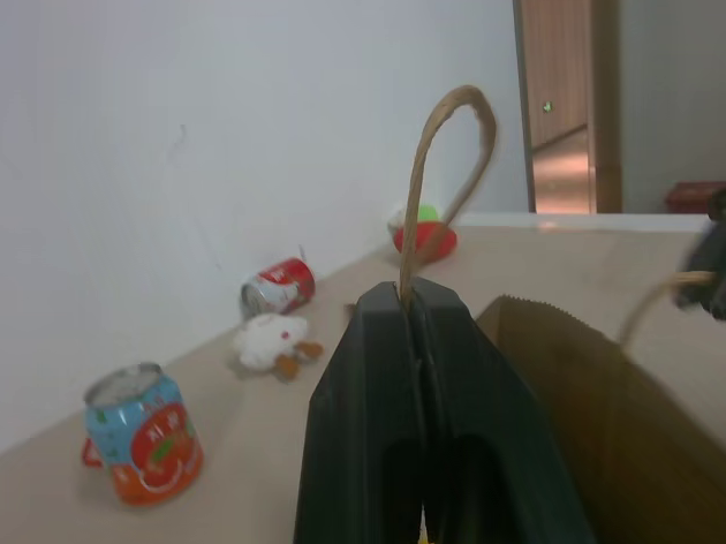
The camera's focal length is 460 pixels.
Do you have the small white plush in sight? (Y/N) Y
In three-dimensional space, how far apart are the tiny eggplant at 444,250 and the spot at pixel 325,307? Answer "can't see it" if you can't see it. can't see it
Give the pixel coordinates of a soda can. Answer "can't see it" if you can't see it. 143,448
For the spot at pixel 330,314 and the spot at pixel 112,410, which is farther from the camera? the spot at pixel 330,314
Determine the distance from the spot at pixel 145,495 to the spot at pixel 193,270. 31 cm
